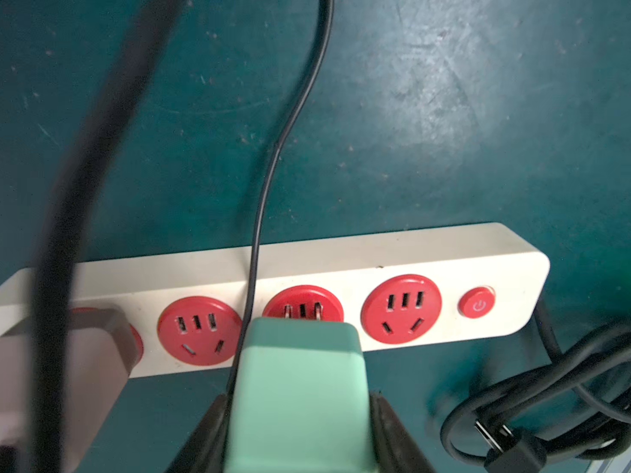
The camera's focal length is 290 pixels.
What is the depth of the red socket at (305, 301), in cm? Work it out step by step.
Actual span ≈ 2.9 cm
Edges: (270, 299), (340, 304)
Span in pixels = √((340 − 270)² + (304 − 299)²) = 70 px
Depth = focal length × actual span / span in pixels = 290 × 2.9 / 70 = 12.0 cm
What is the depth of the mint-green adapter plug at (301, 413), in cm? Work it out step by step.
Actual span ≈ 4.0 cm
Edges: (230, 407), (370, 420)
Span in pixels = √((370 − 230)² + (420 − 407)²) = 141 px
Depth = focal length × actual span / span in pixels = 290 × 4.0 / 141 = 8.2 cm
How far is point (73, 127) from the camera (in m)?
0.110
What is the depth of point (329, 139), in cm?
12.0
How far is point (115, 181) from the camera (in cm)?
12.0
